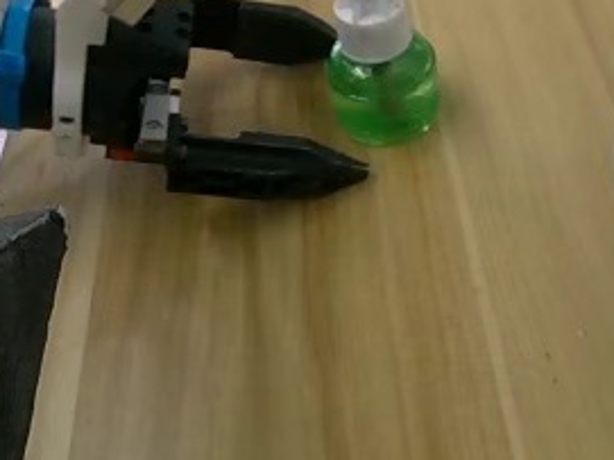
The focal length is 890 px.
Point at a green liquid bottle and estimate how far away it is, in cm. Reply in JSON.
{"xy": [384, 64], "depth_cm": 34.8}
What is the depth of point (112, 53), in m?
0.33
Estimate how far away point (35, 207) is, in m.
0.38
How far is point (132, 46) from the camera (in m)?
0.34
